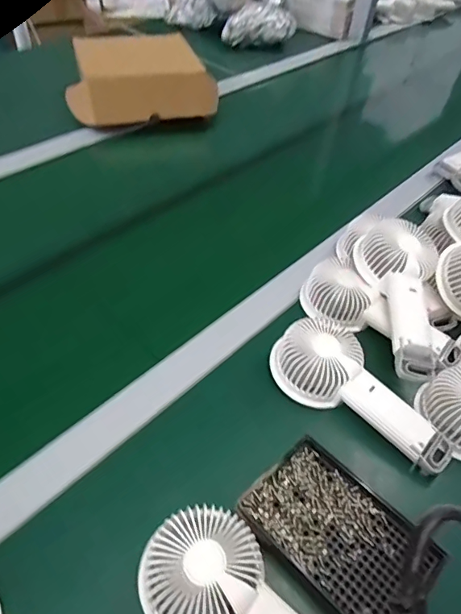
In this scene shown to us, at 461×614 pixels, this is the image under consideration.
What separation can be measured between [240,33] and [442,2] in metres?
0.70

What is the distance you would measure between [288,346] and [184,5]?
3.279 feet

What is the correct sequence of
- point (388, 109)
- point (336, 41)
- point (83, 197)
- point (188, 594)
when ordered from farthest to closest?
point (388, 109) > point (336, 41) > point (83, 197) > point (188, 594)

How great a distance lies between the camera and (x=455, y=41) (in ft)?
5.15

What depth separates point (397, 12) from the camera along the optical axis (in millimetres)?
1229

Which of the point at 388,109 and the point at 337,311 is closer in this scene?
the point at 337,311

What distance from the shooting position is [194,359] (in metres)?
0.57

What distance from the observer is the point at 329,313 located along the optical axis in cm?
49.3

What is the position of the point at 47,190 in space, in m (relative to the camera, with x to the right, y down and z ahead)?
(-0.291, -0.184, 0.721)

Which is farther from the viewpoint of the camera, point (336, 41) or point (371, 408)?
point (336, 41)

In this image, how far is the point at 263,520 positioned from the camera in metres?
0.34

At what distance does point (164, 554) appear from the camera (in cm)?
30.1

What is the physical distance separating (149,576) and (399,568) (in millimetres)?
183

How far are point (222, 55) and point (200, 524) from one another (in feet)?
3.53

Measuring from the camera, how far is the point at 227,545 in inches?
12.10

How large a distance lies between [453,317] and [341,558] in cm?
29.9

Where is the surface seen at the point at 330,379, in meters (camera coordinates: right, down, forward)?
(0.093, 0.069, 0.419)

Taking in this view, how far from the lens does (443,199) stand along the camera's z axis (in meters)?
0.64

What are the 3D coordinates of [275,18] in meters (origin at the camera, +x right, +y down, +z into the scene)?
(0.098, -0.627, 1.002)

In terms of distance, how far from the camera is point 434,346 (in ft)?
1.48

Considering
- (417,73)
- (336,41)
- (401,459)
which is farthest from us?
(417,73)

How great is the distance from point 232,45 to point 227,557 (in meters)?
1.07

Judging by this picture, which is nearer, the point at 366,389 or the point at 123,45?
the point at 366,389
